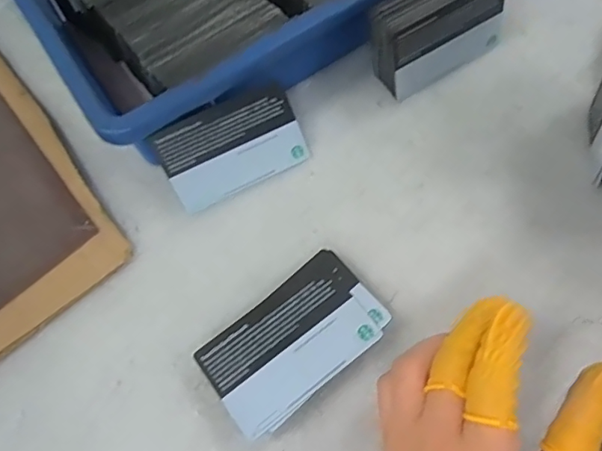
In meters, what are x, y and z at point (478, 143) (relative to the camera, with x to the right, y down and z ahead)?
(0.113, -0.052, 0.326)

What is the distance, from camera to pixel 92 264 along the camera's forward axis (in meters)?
0.31

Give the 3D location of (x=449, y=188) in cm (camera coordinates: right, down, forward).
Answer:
(9.0, -2.2, 31.2)

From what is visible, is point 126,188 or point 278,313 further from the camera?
point 126,188

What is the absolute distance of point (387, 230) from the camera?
30.3 cm

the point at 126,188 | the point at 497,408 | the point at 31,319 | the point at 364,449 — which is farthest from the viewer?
the point at 126,188

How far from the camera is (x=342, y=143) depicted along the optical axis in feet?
1.09

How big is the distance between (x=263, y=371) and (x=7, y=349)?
0.15m

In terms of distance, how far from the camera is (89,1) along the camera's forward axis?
12.49 inches

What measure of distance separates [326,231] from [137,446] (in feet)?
0.51

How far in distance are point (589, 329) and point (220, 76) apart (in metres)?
0.25

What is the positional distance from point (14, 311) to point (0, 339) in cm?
1.6

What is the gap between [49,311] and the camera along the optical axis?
0.976 ft

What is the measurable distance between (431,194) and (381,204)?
0.102ft

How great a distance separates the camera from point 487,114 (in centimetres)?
33.4

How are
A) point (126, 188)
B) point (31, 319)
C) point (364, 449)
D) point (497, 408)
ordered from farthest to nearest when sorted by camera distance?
point (126, 188)
point (31, 319)
point (364, 449)
point (497, 408)

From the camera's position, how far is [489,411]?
19.4 cm

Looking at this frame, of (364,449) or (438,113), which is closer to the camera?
(364,449)

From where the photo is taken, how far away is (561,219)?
30.2 cm

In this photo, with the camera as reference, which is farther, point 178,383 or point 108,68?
point 108,68

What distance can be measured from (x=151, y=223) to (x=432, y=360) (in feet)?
0.62

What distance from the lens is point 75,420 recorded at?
0.28 m

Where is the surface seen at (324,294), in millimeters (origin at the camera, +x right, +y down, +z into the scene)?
(13, 37, 277)
